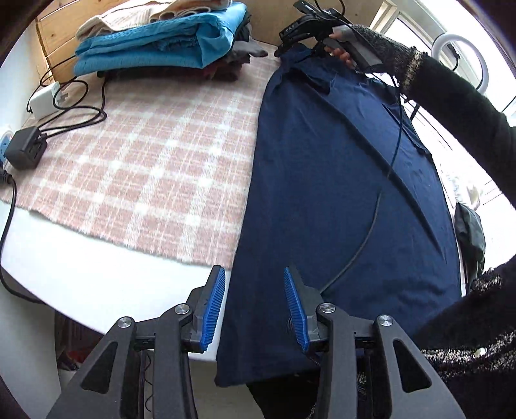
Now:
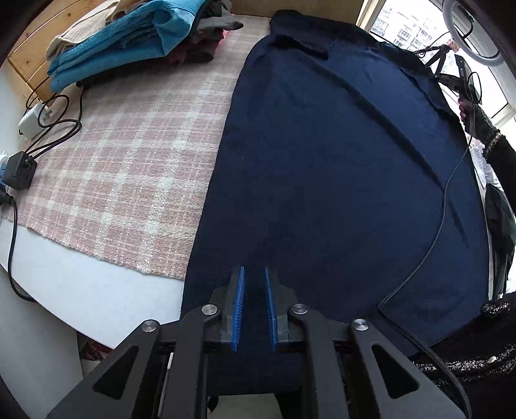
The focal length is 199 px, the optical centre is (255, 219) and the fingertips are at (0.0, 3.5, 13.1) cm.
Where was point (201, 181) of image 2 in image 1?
[238, 185]
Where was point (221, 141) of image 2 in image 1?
[254, 154]
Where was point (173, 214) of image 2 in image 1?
[215, 210]
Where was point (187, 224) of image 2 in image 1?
[227, 220]
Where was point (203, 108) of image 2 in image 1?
[233, 123]
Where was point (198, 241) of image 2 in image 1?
[242, 236]
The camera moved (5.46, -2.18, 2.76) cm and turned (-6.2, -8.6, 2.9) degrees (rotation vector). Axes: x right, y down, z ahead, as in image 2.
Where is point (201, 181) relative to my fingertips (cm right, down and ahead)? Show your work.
Same point in image 1: (238, 185)
Lens distortion: small
With the camera's turn undone = (238, 185) rotated by (6.2, 8.6, -2.9) degrees = (266, 163)
Disparity in x = 266 - 201 = 65 px
Pixels from centre = 266 - 255 = 11 px
Depth = (focal length * move right - pixels from centre * move ahead) / disparity = (199 * 5.46 - 11 * 2.76) / 65 = (1086.54 - 30.36) / 65 = 1056.18 / 65 = 16.2 cm
Right of the camera ~ -4.6 cm
Down from the camera ~ -3.3 cm
Offset = (right, down, depth) - fingertips = (-4.6, -3.3, 16.2) - (0.0, 3.5, 13.1) = (-4.6, -6.8, 3.1) cm
Between the fingers? no
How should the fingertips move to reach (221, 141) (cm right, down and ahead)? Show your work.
Same point in image 1: (254, 154)
Lens distortion: small
With the camera's turn undone = (254, 154) rotated by (6.2, 8.6, -2.9) degrees = (281, 128)
Disparity in x = 281 - 221 = 60 px
Pixels from centre = 281 - 255 = 26 px
Depth = (focal length * move right - pixels from centre * move ahead) / disparity = (199 * 5.46 - 26 * 2.76) / 60 = (1086.54 - 71.76) / 60 = 1014.78 / 60 = 16.9 cm
Right of the camera ~ -3.1 cm
Down from the camera ~ -7.2 cm
Offset = (right, down, depth) - fingertips = (-3.1, -7.2, 16.9) - (0.0, 3.5, 13.1) = (-3.1, -10.7, 3.8) cm
Between the fingers? no
